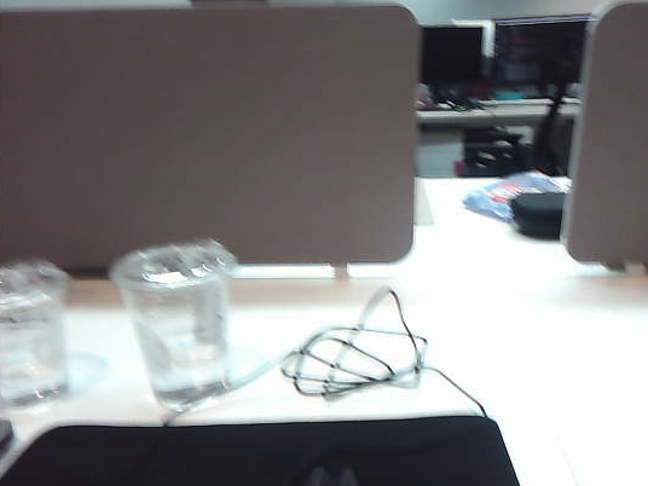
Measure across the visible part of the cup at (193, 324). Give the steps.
Real size ≈ 13.5 cm
Endpoints: (164, 245), (218, 390)
Apparent size = sqrt((218 - 164)^2 + (390 - 245)^2) = 155 px
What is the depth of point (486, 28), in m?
3.929
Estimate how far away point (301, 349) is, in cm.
56.5
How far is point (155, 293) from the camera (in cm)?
42.5
